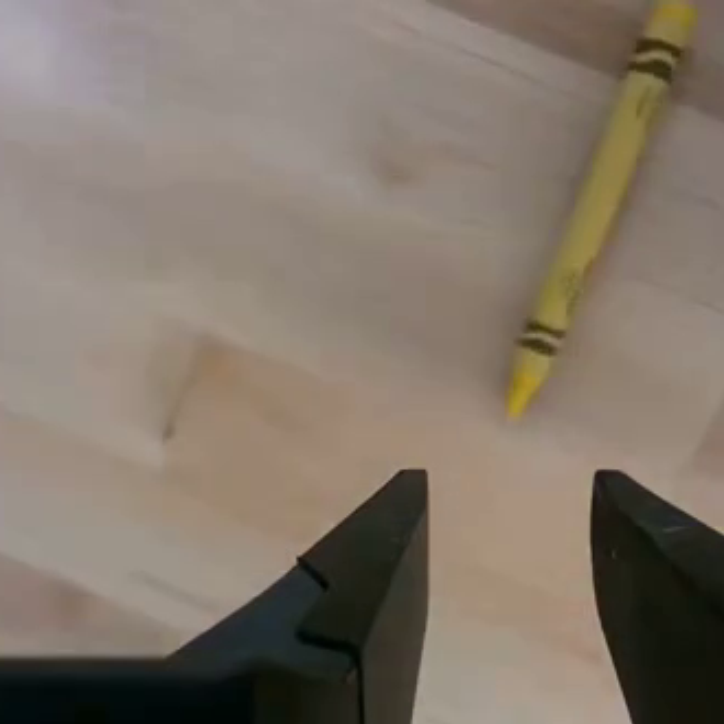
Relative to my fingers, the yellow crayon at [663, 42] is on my right.
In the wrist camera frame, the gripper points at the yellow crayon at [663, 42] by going up.
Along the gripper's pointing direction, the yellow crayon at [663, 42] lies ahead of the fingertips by 6.2 cm.
